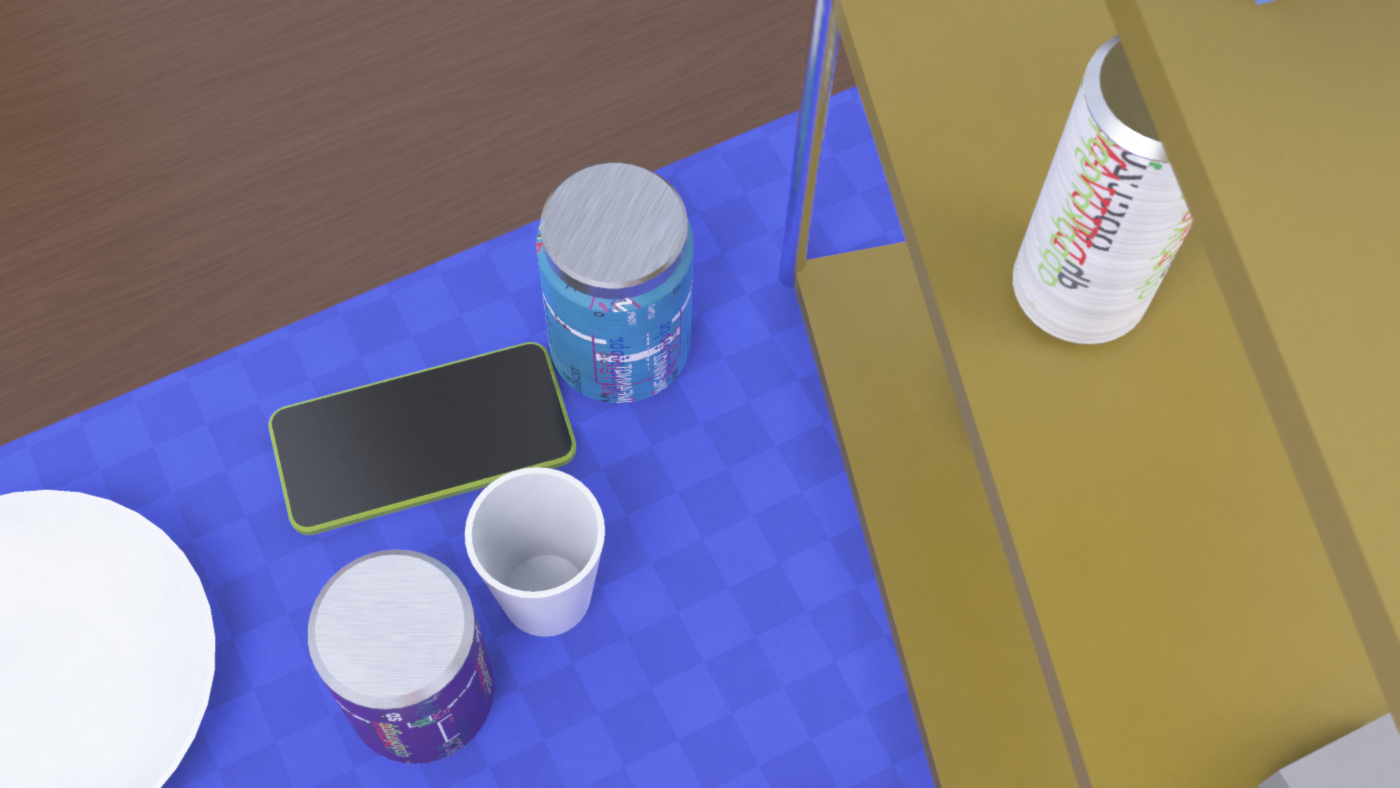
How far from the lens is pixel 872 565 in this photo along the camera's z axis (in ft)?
2.947

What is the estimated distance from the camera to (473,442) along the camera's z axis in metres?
0.915

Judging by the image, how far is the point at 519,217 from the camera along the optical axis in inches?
71.73

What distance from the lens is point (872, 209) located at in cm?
99.2

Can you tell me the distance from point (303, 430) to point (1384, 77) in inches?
24.91

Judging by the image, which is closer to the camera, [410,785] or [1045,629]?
[1045,629]

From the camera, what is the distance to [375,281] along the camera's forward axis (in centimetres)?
178.5

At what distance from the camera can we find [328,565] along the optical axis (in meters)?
0.893

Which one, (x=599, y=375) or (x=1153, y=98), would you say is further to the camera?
(x=599, y=375)

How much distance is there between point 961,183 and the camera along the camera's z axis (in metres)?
0.692

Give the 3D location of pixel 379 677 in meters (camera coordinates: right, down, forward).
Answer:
(-0.140, 0.124, 0.755)

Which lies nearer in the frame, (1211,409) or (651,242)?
(1211,409)

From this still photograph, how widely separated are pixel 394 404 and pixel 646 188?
192 millimetres

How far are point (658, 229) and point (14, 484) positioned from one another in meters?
0.372

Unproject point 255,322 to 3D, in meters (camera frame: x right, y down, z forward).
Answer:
(-0.454, -0.073, 1.762)

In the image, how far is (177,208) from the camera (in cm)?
181.9

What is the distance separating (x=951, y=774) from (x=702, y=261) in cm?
31.8
